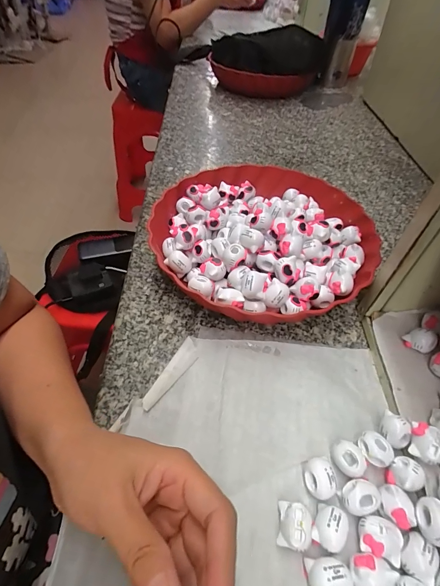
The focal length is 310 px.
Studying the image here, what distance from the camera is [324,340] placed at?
0.306 metres

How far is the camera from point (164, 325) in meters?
0.311

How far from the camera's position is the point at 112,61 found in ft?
4.298

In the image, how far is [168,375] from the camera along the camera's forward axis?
26.8 cm

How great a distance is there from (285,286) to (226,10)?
1.384 meters

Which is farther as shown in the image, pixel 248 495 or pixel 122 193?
pixel 122 193

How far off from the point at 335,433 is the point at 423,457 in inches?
2.32

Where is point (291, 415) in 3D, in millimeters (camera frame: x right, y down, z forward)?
(58, 100, 253)

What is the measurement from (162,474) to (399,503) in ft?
0.527

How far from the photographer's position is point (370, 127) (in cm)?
63.6

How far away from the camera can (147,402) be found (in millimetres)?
256

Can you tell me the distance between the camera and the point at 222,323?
314 mm

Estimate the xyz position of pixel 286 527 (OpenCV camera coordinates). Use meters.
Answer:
(0.042, 0.148, 0.195)

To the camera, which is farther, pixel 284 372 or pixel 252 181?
pixel 252 181

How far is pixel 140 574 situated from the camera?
0.131 metres

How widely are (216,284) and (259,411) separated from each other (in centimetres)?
13.0

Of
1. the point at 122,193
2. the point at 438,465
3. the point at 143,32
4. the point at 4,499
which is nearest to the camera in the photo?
the point at 4,499

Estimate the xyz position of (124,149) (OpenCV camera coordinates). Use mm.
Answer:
(-477, -716, 1595)

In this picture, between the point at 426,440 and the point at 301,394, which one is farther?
the point at 301,394

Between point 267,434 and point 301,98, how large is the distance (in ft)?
2.460

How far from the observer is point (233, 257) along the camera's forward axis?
0.303m

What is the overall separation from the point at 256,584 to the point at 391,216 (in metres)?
0.440

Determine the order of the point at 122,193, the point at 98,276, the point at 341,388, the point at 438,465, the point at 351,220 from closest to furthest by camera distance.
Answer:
the point at 438,465, the point at 341,388, the point at 351,220, the point at 98,276, the point at 122,193
